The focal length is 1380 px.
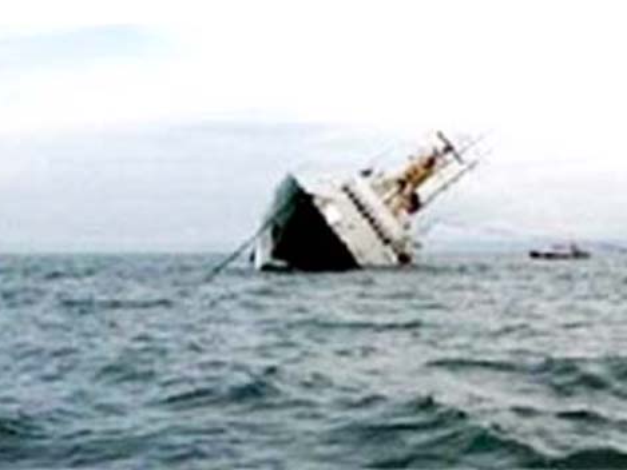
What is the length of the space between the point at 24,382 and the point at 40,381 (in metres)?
0.24

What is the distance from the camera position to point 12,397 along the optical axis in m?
17.6

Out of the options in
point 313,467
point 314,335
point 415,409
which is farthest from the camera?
point 314,335

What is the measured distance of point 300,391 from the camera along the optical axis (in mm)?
17665

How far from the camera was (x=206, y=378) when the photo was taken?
62.5 feet

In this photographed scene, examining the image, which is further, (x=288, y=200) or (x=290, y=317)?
(x=288, y=200)

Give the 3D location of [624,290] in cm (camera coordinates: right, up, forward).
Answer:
(1076, -192, 4760)

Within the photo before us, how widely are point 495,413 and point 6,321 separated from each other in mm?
18954

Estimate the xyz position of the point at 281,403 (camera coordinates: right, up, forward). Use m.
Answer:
(-0.39, -2.03, 16.65)

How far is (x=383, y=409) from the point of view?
16.0m

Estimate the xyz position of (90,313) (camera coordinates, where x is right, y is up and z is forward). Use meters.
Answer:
(-5.72, -2.00, 35.61)

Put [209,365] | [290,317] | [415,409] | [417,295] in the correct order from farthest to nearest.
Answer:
[417,295], [290,317], [209,365], [415,409]

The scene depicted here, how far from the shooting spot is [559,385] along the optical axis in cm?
1809

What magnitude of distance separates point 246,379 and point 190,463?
18.2ft

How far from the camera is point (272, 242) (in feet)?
186

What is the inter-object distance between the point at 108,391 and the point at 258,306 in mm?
17709

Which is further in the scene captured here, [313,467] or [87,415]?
[87,415]

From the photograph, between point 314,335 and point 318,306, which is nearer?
point 314,335

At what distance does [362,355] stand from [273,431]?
7652 millimetres

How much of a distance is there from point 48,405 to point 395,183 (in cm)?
4557

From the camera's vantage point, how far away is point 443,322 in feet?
98.1

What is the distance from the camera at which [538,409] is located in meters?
15.9

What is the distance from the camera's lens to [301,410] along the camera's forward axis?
16.1 meters
